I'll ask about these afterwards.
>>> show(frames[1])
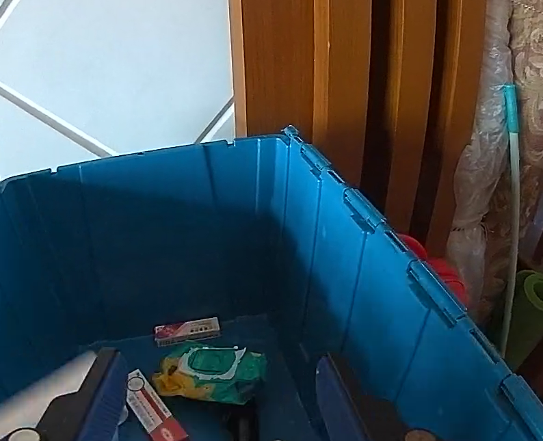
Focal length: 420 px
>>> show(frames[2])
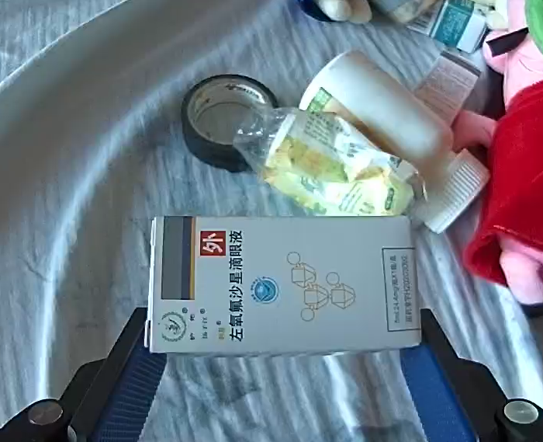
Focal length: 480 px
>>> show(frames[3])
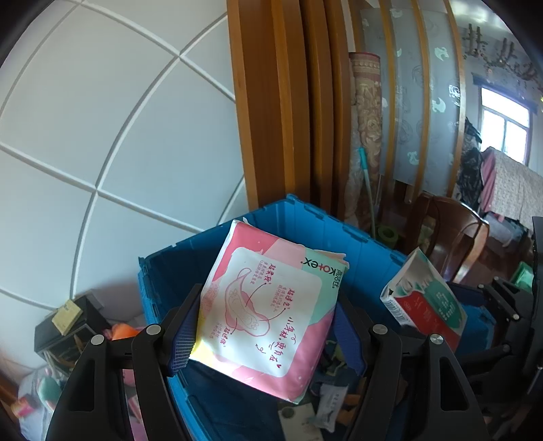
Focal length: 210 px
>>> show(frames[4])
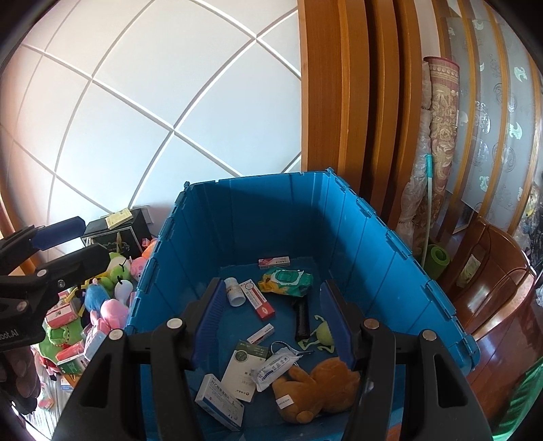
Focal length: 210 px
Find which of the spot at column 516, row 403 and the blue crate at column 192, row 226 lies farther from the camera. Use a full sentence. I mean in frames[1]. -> Looking at the spot at column 516, row 403 and the blue crate at column 192, row 226, the one further back is the blue crate at column 192, row 226.
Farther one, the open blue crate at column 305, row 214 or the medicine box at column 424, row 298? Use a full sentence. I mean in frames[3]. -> Of the open blue crate at column 305, row 214 and the medicine box at column 424, row 298, the one with the larger depth is the open blue crate.
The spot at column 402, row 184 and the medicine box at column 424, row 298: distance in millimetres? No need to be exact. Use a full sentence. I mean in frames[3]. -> The vector from the spot at column 402, row 184 to the medicine box at column 424, row 298 has a length of 1369 millimetres.
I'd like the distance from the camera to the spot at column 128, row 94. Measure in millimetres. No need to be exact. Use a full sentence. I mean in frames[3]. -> Looking through the camera, the spot at column 128, row 94 is about 357 millimetres away.
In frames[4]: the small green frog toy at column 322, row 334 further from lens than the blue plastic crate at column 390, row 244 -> yes
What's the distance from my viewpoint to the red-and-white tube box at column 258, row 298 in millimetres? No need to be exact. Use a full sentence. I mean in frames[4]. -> The red-and-white tube box at column 258, row 298 has a depth from the camera of 554 millimetres.
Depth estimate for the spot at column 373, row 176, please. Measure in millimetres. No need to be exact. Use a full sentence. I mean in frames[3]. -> Measured from the camera, the spot at column 373, row 176 is 990 millimetres away.
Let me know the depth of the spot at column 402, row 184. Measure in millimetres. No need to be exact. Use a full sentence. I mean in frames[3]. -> Relative to the camera, the spot at column 402, row 184 sits at a depth of 1194 millimetres.
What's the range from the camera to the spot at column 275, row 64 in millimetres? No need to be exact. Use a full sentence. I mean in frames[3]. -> The spot at column 275, row 64 appears at a camera distance of 472 millimetres.
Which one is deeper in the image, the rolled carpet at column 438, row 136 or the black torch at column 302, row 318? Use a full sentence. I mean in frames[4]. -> Between the black torch at column 302, row 318 and the rolled carpet at column 438, row 136, the greater distance from the camera belongs to the rolled carpet.
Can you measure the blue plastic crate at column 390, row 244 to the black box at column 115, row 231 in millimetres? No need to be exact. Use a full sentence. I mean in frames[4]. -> Between the blue plastic crate at column 390, row 244 and the black box at column 115, row 231, the distance is 812 millimetres.
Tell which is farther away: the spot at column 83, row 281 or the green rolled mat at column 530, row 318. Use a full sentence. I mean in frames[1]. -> Between the spot at column 83, row 281 and the green rolled mat at column 530, row 318, the greater distance from the camera belongs to the green rolled mat at column 530, row 318.
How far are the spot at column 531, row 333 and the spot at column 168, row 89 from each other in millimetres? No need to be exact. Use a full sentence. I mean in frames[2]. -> The real-world distance between the spot at column 531, row 333 and the spot at column 168, row 89 is approximately 257 millimetres.
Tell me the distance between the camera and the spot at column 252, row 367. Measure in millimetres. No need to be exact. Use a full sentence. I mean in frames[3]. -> From the look of it, the spot at column 252, row 367 is 83 millimetres from the camera.
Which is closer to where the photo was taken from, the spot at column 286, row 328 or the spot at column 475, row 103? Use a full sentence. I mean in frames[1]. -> Between the spot at column 286, row 328 and the spot at column 475, row 103, the lens is nearest to the spot at column 286, row 328.
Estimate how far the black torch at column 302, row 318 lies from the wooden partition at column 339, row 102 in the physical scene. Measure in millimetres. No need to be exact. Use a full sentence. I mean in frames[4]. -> The distance from the wooden partition at column 339, row 102 to the black torch at column 302, row 318 is 664 millimetres.
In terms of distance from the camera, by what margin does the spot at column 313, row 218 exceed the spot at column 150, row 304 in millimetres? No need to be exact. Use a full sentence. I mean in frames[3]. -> Relative to the spot at column 150, row 304, the spot at column 313, row 218 is further back by 207 millimetres.
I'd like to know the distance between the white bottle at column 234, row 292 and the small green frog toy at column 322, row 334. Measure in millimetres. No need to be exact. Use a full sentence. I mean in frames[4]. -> A string stretched from the white bottle at column 234, row 292 to the small green frog toy at column 322, row 334 would measure 262 millimetres.
